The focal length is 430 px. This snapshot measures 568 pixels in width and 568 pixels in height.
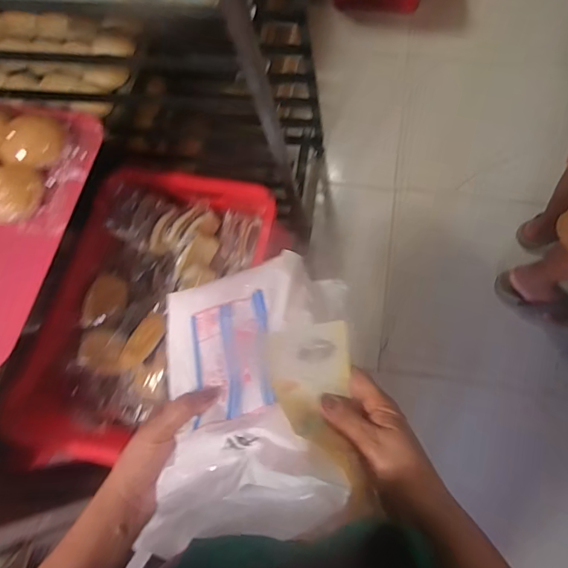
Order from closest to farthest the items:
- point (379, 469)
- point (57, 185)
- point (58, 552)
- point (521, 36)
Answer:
1. point (379, 469)
2. point (58, 552)
3. point (57, 185)
4. point (521, 36)

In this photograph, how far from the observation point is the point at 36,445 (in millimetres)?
891

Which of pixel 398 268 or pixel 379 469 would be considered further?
pixel 398 268

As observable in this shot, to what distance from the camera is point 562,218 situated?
85.5 centimetres

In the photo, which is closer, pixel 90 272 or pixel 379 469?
pixel 379 469

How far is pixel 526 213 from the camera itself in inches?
47.99

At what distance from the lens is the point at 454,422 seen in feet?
3.988

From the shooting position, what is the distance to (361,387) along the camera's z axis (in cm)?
37.2

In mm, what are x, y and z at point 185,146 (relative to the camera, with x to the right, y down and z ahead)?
(-286, -413, 1271)

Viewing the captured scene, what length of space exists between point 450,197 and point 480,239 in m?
0.167

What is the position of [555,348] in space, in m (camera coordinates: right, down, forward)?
(0.745, 0.176, 1.115)

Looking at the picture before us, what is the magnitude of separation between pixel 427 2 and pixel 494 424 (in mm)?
1534

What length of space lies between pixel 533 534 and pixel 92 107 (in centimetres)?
143.8

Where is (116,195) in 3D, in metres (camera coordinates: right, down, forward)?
(-0.332, -0.184, 0.898)

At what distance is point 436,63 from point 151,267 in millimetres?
1267

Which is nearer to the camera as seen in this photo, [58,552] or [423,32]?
[58,552]

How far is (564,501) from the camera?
1.072 meters

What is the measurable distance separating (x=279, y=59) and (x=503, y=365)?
118.4 centimetres

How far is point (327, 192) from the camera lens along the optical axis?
1470 millimetres

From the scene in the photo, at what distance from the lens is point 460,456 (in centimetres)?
119.8

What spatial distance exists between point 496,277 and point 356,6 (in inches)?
46.26

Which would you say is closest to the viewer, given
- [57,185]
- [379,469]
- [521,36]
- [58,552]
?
[379,469]

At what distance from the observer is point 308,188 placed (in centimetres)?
138.9
